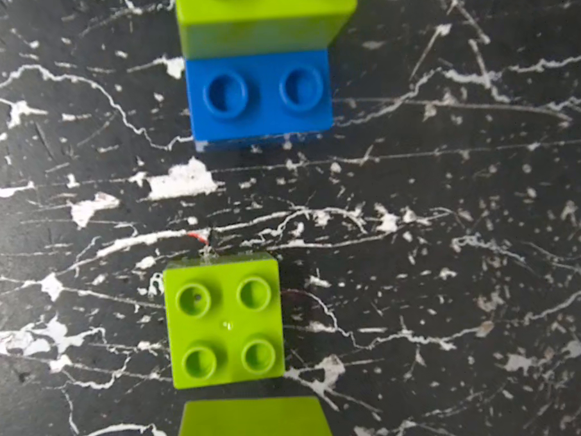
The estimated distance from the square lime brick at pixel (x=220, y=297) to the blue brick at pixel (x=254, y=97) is 5.0 cm.
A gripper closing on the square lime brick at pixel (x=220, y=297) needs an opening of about 3.1 cm.
